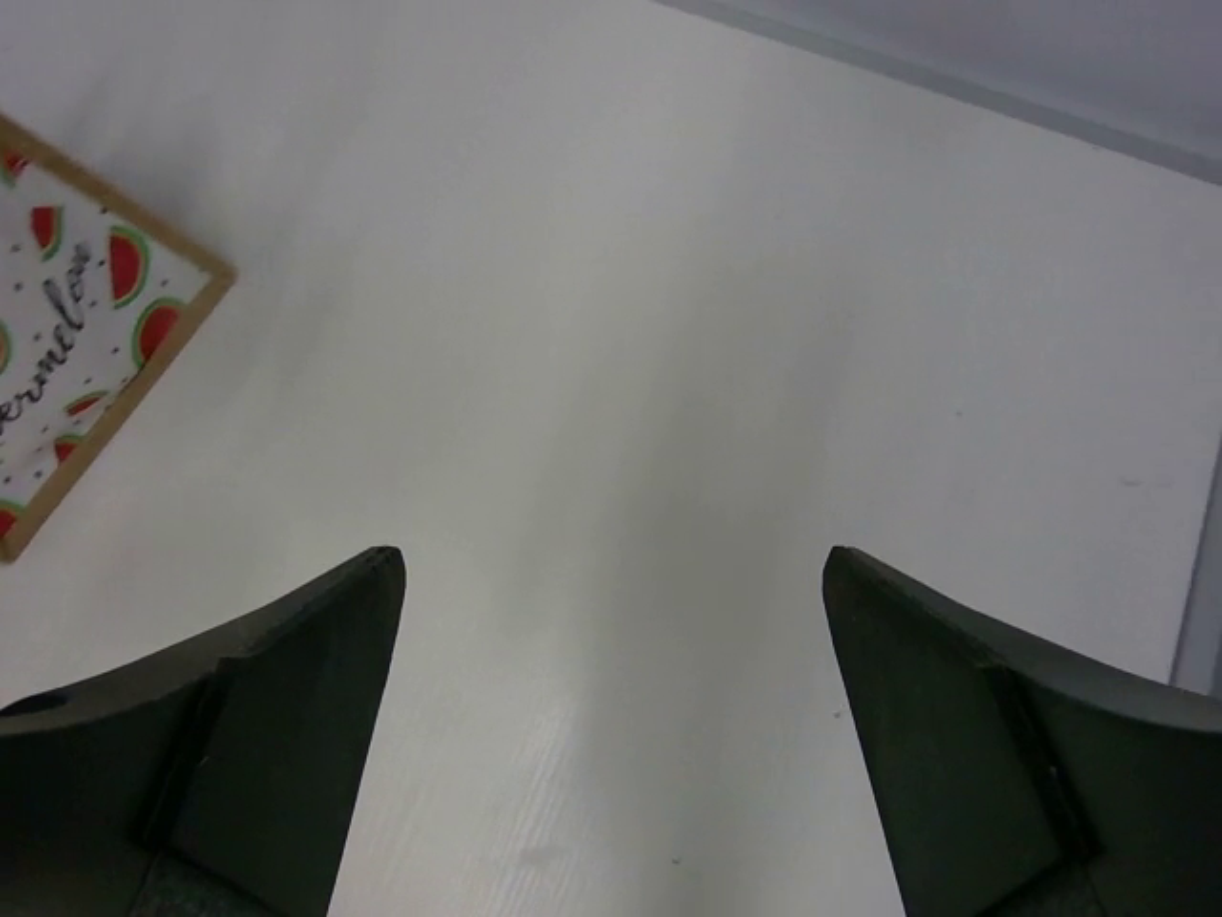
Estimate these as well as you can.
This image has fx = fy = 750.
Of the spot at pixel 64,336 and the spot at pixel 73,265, the spot at pixel 64,336 is lower.
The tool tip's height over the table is 0.30 metres.
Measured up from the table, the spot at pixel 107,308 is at 0.06 metres.
